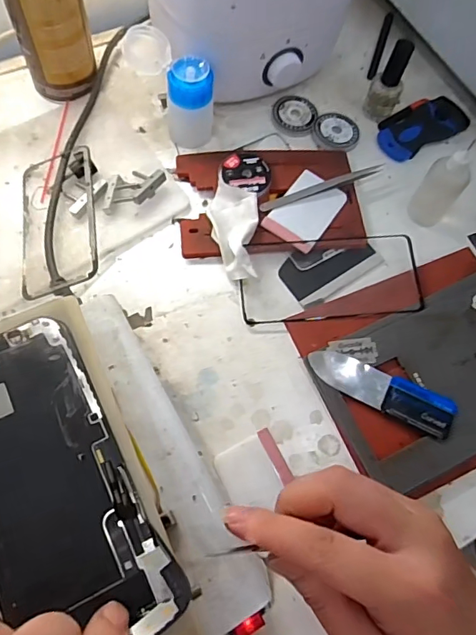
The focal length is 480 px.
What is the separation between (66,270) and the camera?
0.405 meters

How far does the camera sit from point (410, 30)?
550 mm

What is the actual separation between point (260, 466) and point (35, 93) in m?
0.420

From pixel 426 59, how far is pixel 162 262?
0.378 m

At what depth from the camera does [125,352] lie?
1.014 feet

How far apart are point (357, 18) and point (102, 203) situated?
1.273 feet

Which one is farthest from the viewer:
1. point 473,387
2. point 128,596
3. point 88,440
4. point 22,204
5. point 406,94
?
point 406,94

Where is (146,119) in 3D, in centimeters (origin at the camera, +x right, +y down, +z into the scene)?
(-9.2, -20.0, 48.6)

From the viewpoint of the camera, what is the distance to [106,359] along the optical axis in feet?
0.998

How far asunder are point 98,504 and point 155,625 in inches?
2.11

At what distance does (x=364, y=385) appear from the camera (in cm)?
42.3

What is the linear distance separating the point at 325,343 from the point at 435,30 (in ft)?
1.224

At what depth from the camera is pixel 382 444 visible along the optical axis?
0.375 m

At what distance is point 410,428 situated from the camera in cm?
37.9

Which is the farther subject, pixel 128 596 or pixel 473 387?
pixel 473 387

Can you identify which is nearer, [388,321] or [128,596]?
[128,596]

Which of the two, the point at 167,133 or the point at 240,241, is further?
the point at 167,133

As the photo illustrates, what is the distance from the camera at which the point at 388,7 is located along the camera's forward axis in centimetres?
56.4

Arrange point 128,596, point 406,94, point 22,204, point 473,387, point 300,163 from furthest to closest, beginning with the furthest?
point 406,94 → point 300,163 → point 22,204 → point 473,387 → point 128,596

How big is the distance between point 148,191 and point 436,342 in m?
0.285

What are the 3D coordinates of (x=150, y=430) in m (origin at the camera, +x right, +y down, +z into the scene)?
(-0.053, 0.068, 0.293)

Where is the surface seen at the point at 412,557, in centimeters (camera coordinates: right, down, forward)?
(7.5, 10.3, 20.7)

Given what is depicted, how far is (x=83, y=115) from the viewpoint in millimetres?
465
